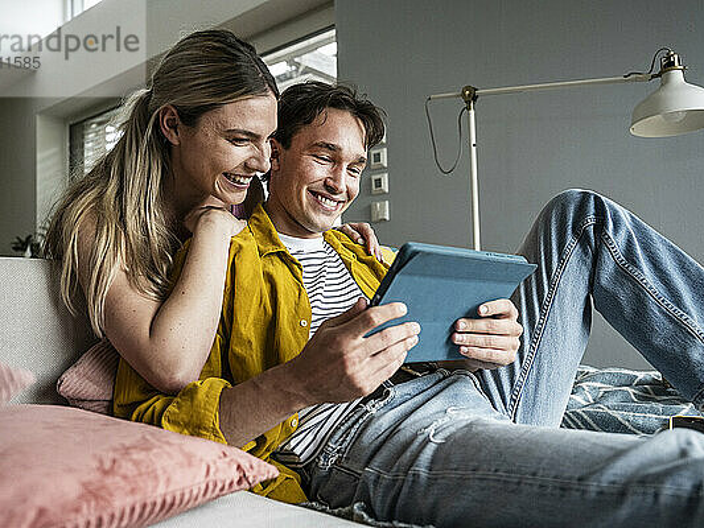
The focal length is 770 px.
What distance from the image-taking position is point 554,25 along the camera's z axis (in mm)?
2960

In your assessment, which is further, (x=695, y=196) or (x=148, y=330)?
(x=695, y=196)

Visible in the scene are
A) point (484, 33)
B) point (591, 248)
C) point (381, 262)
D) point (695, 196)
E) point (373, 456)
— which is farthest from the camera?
point (484, 33)

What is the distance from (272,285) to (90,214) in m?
0.31

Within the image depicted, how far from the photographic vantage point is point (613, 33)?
9.21ft

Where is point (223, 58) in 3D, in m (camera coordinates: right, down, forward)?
(-0.22, -0.35, 1.32)

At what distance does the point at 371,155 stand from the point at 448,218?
0.53 m

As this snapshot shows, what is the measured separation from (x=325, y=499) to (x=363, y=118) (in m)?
0.75

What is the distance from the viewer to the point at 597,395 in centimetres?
184

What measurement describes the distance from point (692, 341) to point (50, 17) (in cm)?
566

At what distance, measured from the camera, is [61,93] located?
5536mm

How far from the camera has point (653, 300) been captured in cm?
114

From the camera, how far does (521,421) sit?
1223 mm

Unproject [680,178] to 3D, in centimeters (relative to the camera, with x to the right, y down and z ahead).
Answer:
(112, -29, 264)

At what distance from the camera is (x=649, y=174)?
107 inches

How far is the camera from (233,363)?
46.5 inches

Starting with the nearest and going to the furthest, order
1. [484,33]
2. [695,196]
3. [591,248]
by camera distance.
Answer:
[591,248], [695,196], [484,33]

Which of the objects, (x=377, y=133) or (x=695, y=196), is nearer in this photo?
(x=377, y=133)

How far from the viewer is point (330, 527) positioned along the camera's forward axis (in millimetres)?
768

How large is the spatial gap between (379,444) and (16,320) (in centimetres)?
58

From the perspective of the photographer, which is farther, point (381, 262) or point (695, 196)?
point (695, 196)

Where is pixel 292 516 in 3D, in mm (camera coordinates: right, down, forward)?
(-62, 263, 802)

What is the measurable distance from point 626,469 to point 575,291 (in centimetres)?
52
